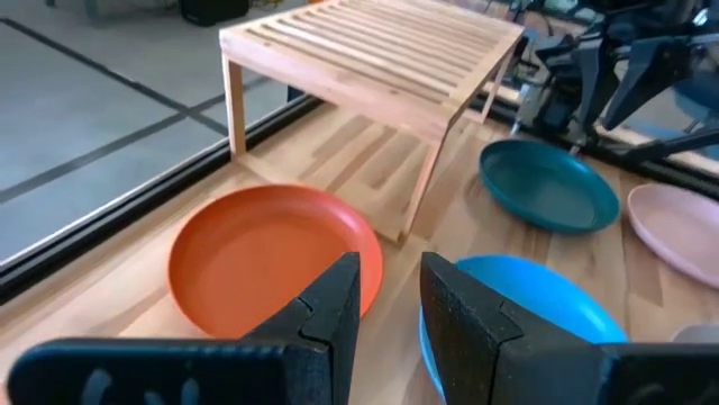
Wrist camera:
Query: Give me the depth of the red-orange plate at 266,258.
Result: It's about 37.1 centimetres away.
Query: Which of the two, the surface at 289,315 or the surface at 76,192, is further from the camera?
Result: The surface at 76,192 is deeper.
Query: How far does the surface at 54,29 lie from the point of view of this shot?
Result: I'd estimate 262.9 centimetres.
